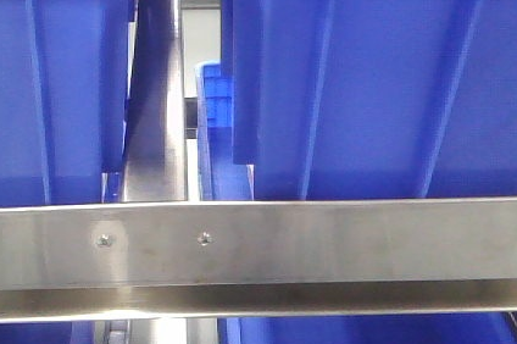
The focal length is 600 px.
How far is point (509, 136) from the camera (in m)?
0.33
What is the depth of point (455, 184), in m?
0.34
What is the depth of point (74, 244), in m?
0.34
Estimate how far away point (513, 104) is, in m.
0.32
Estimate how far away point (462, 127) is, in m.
0.32
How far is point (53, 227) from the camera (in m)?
0.34
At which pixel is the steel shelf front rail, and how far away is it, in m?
(134, 262), 0.355 m
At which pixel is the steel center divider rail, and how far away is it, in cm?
(155, 168), 35.8 cm
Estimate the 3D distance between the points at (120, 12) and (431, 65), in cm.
16.1
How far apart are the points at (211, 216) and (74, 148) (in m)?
0.09
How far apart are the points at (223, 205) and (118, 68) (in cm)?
9.5
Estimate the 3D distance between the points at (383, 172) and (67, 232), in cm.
18.2
